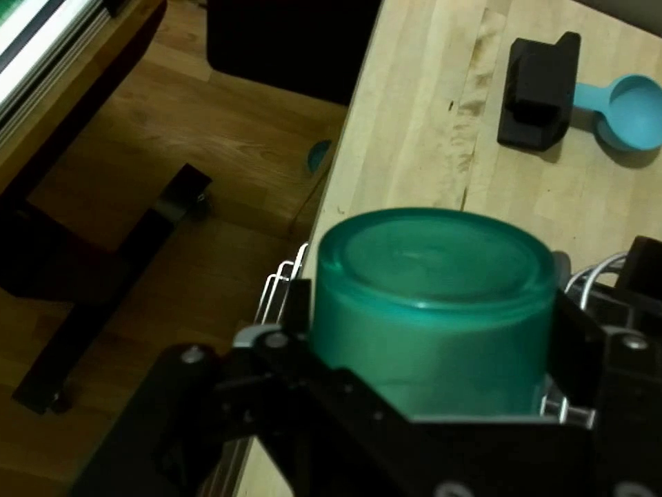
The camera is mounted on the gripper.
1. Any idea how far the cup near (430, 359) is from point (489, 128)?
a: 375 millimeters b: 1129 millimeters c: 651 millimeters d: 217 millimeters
a: 375 millimeters
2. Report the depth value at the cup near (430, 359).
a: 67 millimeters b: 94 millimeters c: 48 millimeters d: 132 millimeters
d: 132 millimeters
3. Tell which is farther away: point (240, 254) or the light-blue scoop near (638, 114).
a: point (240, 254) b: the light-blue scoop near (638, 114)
a: point (240, 254)
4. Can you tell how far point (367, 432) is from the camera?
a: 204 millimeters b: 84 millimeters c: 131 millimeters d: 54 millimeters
b: 84 millimeters
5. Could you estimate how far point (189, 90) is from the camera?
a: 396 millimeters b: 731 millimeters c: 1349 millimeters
c: 1349 millimeters
